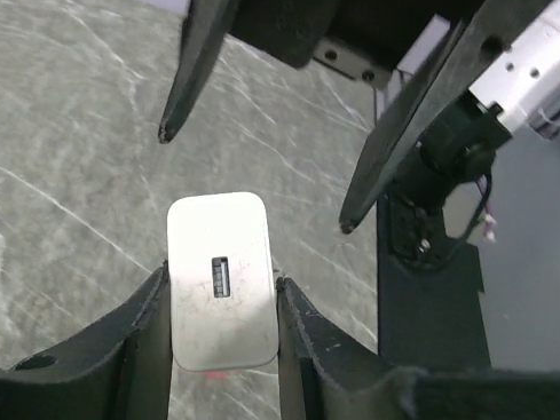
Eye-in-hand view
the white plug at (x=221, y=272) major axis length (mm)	54
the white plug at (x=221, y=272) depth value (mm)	136
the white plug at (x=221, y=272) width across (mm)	31
